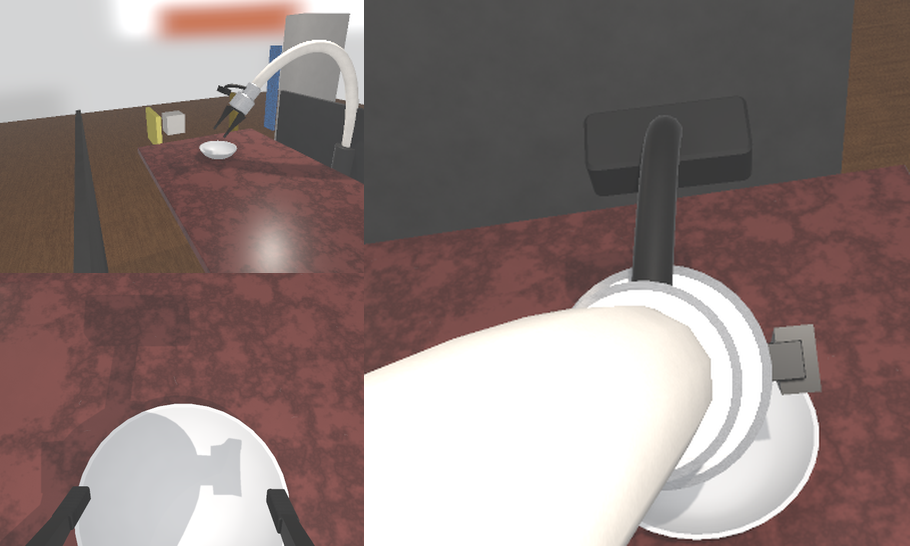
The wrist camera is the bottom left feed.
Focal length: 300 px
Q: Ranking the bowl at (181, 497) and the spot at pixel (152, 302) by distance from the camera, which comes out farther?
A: spot at pixel (152, 302)
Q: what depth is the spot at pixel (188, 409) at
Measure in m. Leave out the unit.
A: 0.242
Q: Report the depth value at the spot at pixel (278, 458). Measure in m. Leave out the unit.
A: 0.261
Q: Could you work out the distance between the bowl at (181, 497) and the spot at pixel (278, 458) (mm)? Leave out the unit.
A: 92
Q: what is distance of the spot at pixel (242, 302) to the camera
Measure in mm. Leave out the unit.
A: 326
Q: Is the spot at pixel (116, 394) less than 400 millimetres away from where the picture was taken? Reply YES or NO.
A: YES
